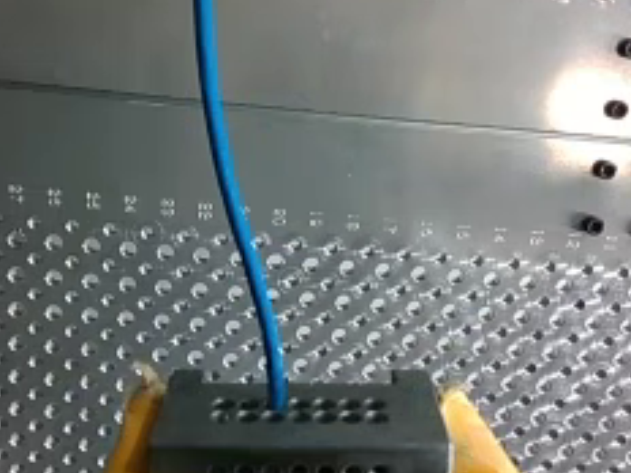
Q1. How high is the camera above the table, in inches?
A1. 17.0

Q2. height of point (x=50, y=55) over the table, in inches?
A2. 0.0

